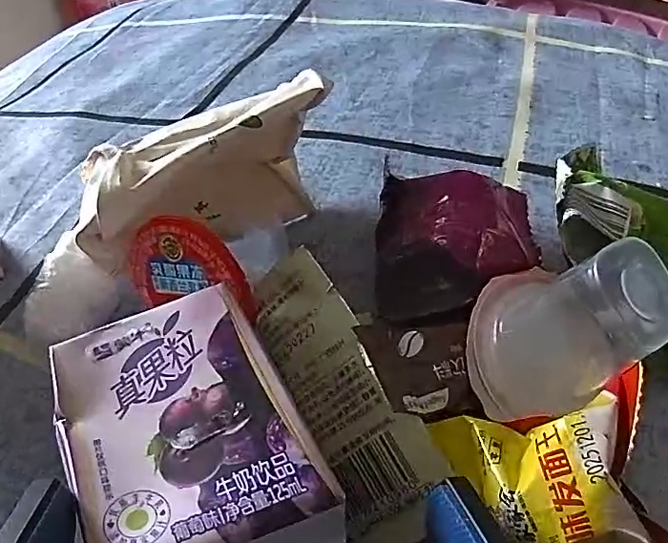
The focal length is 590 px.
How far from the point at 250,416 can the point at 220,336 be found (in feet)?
0.081

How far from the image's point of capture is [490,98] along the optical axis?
29.1 centimetres

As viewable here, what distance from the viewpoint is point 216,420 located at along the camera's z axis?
11.9cm

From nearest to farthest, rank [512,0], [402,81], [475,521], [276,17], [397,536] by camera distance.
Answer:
1. [475,521]
2. [397,536]
3. [402,81]
4. [276,17]
5. [512,0]

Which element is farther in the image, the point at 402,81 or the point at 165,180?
the point at 402,81

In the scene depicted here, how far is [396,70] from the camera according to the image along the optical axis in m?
0.324

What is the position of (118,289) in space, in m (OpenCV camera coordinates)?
(-0.072, 0.005, 0.189)

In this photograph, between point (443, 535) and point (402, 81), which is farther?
point (402, 81)

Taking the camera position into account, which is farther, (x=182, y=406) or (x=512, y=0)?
(x=512, y=0)

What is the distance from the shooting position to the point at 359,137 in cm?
27.0

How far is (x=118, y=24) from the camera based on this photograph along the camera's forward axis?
45.8 centimetres

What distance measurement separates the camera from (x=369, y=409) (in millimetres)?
131

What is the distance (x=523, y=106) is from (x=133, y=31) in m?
0.318

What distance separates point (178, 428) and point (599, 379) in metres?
0.096

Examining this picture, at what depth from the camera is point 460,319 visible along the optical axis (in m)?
0.152

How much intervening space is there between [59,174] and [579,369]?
25.6 cm

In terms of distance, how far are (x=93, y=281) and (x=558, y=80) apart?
0.875 ft

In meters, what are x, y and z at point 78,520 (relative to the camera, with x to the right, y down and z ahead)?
(-0.053, 0.052, 0.106)

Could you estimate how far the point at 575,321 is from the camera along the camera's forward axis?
129mm

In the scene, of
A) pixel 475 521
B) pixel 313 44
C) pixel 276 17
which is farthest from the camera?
pixel 276 17

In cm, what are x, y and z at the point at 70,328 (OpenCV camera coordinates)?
(-8.4, 1.7, 17.5)

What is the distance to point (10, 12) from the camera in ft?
3.831
